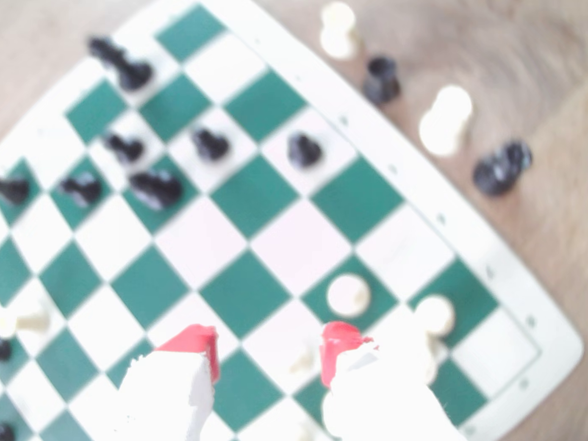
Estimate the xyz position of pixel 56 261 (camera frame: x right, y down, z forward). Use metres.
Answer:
(-0.148, 0.025, 0.298)

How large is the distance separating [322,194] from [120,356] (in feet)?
0.480

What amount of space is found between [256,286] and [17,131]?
21.7 cm

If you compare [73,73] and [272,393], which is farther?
[73,73]

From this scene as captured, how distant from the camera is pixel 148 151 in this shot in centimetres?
30.2

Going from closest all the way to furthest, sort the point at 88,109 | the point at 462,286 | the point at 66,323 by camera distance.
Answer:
the point at 462,286
the point at 66,323
the point at 88,109

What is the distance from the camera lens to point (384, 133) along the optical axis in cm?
28.3

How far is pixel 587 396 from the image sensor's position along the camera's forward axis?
23.0cm

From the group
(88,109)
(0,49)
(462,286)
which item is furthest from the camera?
(0,49)

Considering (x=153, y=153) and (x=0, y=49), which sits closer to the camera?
(x=153, y=153)

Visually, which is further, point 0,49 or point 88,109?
point 0,49

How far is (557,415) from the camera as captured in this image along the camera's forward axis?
0.232 metres

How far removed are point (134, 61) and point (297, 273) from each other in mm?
164

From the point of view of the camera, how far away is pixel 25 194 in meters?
0.305

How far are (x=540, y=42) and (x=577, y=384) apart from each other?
20.8 centimetres

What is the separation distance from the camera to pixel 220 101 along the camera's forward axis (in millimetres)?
300

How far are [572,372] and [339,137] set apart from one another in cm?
19.0

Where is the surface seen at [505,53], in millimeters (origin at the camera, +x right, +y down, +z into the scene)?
(132, -104, 283)

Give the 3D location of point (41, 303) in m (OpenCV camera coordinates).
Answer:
(-0.158, 0.052, 0.292)

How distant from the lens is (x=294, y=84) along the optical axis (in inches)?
11.71

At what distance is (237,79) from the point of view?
0.991 feet

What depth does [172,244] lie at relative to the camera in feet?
0.942

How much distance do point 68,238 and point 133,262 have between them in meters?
0.050
